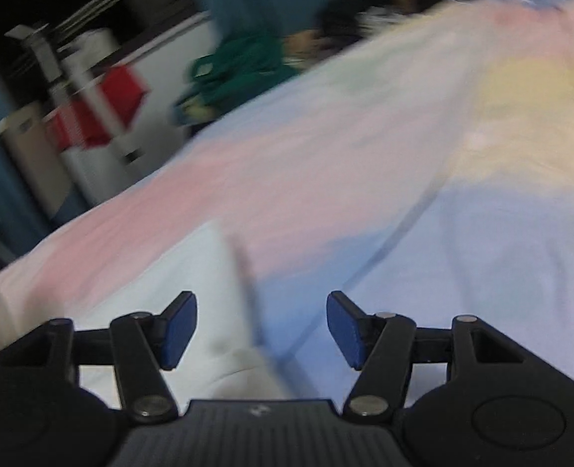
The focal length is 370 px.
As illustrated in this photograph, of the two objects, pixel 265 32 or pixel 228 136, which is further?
pixel 265 32

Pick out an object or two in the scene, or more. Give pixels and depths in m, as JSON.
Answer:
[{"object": "bedsheet", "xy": [479, 201], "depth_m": 0.276}]

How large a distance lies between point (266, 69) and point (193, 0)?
2.391 ft

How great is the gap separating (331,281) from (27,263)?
615mm

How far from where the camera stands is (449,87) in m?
0.408

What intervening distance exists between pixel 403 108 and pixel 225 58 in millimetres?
1089

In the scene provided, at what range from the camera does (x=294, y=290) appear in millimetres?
293

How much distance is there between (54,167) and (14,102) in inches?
35.21

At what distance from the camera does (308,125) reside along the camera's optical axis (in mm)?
481

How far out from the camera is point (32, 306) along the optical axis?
0.474m

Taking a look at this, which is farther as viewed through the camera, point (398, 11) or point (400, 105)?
point (398, 11)

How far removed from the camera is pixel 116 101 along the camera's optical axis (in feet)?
4.119

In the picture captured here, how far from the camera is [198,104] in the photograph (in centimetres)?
140.5

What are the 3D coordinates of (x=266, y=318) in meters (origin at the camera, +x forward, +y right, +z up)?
(0.283, -0.015, -0.066)

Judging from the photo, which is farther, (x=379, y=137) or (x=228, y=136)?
(x=228, y=136)

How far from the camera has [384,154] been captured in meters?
0.373

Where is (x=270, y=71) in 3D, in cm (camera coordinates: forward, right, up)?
(123.9, -5.2, 57.3)

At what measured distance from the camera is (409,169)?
1.119 ft
